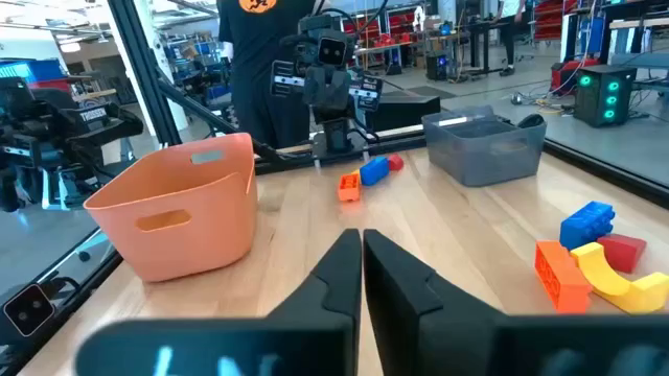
If you push the orange block @ (x=568, y=287) toward the centre of the photo, on which side of it are you, right or left? Format: JSON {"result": "right"}
Which of the image's two halves, left or right, should you print if you want the yellow block @ (x=638, y=297) in the print? Format: JSON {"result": "right"}
